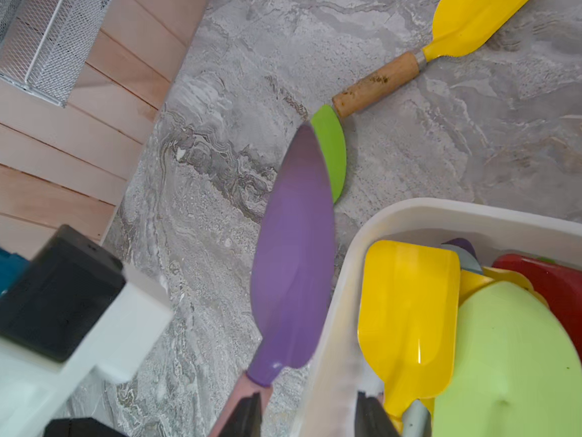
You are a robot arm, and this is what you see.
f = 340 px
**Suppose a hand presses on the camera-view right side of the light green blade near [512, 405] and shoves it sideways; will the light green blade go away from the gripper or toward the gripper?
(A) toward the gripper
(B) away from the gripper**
(A) toward the gripper

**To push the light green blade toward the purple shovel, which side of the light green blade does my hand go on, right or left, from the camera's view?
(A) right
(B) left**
(A) right

